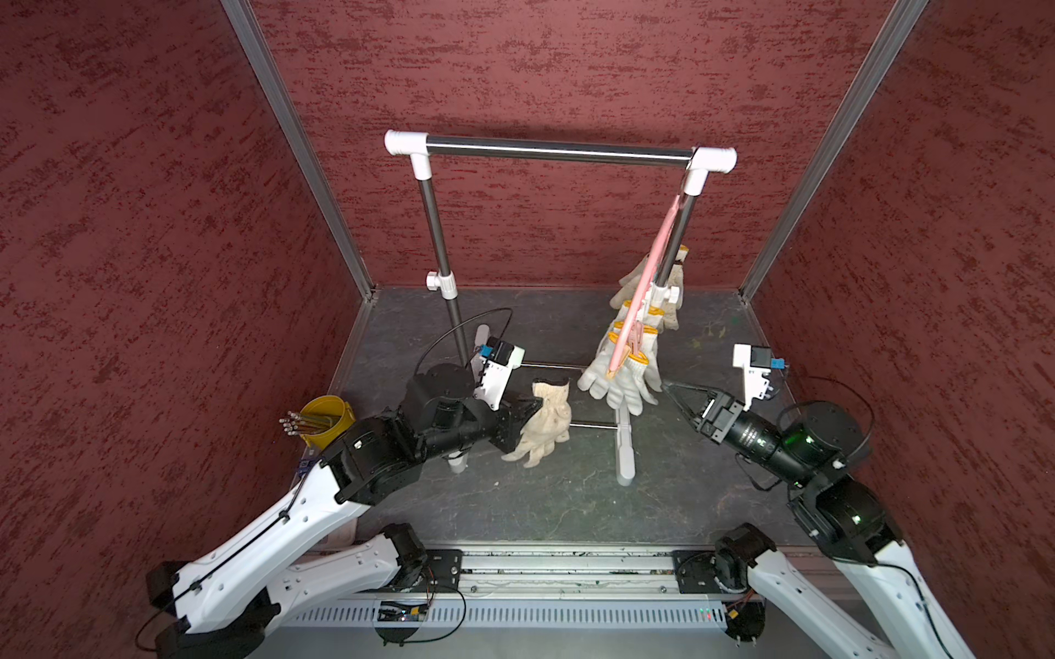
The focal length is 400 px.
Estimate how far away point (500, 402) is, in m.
0.532
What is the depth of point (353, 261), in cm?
115.6
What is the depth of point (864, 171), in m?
0.834
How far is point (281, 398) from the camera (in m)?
0.868
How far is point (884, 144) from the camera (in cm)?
77.8
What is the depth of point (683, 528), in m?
0.810
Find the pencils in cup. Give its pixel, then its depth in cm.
(294, 424), 75.4 cm
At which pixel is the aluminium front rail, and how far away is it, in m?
(547, 572), 0.766 m
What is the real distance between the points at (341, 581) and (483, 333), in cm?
63.3
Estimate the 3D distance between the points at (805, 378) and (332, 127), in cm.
128.6
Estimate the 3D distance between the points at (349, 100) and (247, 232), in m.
0.344
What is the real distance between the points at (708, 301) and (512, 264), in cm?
60.5
